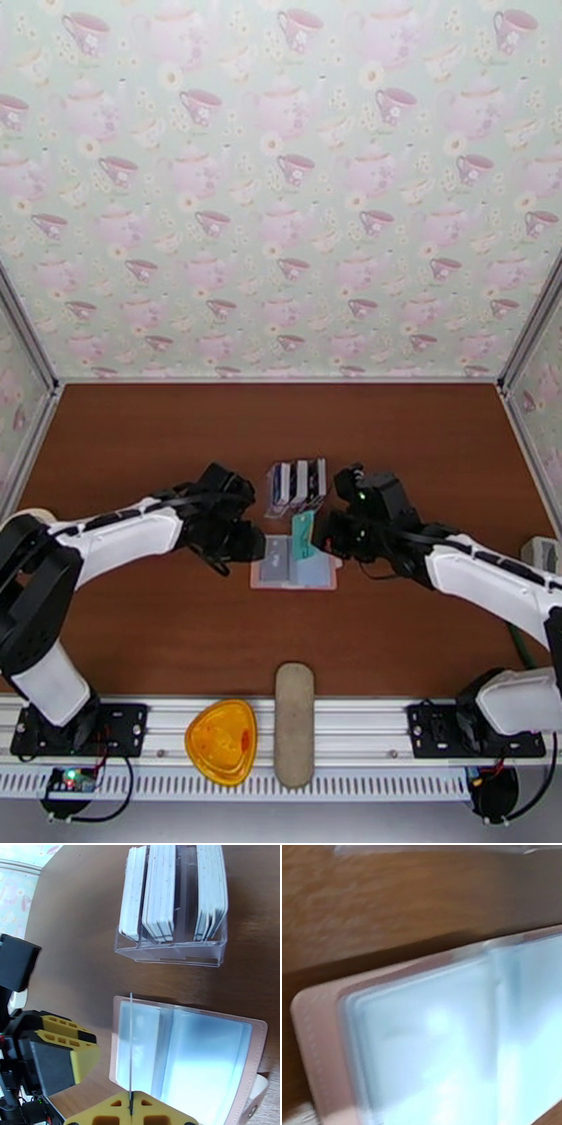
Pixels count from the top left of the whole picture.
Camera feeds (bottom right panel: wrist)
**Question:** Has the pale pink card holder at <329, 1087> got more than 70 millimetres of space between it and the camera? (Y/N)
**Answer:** Y

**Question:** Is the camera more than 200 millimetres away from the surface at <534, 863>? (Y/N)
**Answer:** N

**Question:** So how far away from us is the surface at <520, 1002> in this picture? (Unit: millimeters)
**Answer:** 149 millimetres

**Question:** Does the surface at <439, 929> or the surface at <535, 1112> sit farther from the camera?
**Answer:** The surface at <535, 1112>

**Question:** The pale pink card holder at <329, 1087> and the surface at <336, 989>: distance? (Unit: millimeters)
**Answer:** 32 millimetres

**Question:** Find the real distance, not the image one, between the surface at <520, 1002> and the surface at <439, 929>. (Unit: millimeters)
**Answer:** 54 millimetres

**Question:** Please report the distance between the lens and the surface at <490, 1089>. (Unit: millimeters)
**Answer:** 144 millimetres

